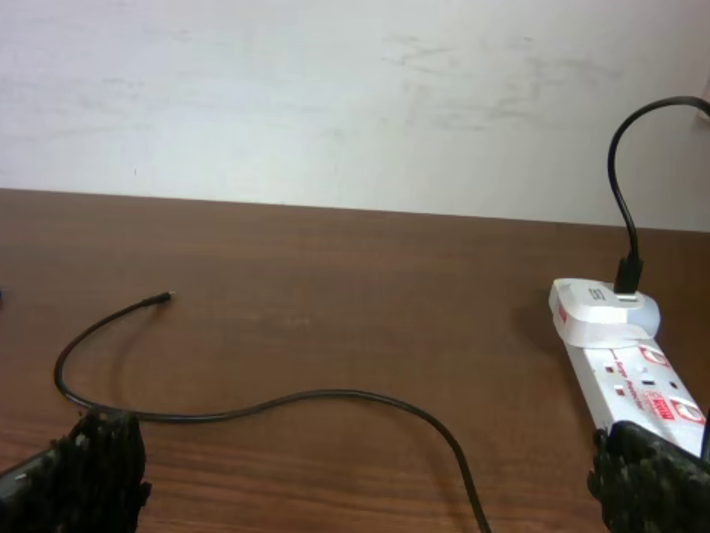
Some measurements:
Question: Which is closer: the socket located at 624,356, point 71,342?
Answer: socket located at 624,356

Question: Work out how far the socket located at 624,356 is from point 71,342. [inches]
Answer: 16.6

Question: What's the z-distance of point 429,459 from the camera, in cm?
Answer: 29.4

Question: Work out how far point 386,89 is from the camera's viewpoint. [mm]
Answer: 558

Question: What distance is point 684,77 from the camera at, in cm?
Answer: 51.7

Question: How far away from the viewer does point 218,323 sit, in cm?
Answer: 41.2

